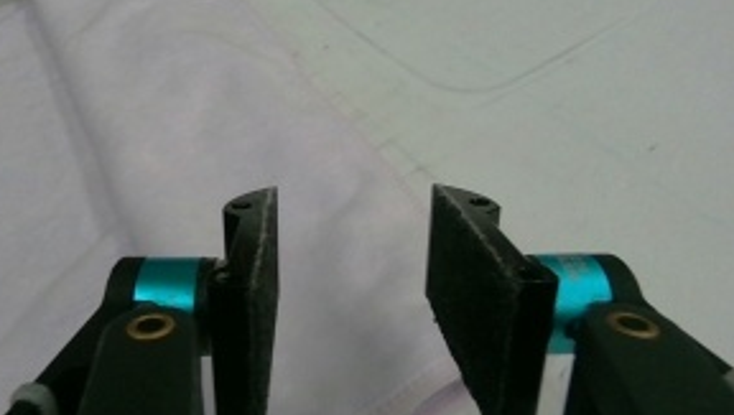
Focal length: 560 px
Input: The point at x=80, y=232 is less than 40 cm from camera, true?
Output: Yes.
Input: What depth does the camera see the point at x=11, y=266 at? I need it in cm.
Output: About 20.2 cm from the camera.
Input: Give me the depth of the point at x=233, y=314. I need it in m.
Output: About 0.073 m.
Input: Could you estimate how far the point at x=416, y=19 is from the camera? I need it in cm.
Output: The point at x=416, y=19 sits about 28.1 cm away.
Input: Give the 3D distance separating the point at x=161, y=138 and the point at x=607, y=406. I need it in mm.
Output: It comes to 214 mm.
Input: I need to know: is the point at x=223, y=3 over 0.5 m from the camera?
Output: No.
